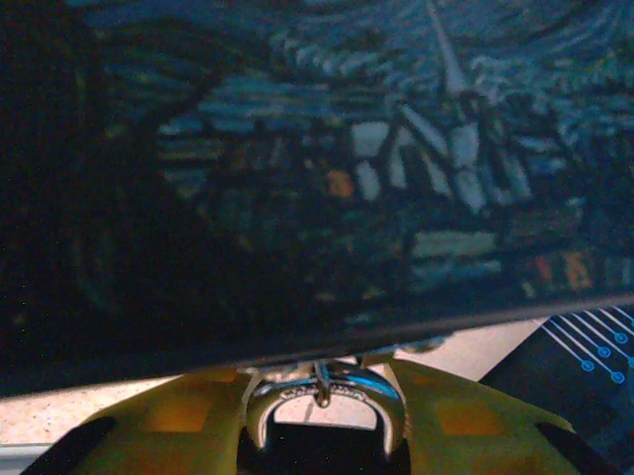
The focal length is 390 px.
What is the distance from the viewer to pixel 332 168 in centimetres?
9.5

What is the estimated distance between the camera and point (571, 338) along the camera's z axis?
0.707 metres

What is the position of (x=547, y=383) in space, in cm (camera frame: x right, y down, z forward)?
(42.3, 26.9, 70.1)

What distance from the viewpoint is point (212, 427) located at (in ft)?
0.198

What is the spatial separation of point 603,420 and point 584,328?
6.02 inches

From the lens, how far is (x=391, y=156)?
0.099 metres

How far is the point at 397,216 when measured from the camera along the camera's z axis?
0.318 feet

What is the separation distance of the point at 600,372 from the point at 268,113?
31.85 inches

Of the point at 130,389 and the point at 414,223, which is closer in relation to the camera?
the point at 414,223

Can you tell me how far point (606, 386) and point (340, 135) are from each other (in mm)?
795

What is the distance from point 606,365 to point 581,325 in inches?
2.99

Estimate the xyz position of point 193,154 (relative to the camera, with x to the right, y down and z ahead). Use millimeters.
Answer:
(-28, -19, 87)

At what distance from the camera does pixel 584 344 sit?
2.269 ft

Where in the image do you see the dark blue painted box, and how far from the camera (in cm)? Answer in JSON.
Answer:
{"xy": [347, 168], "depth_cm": 9.6}

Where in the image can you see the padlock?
[327, 457]

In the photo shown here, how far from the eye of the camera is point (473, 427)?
6.1cm

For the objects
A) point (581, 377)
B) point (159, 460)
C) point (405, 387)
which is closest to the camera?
point (159, 460)

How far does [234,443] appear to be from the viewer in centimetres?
5.8

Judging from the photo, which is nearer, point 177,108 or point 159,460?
point 159,460
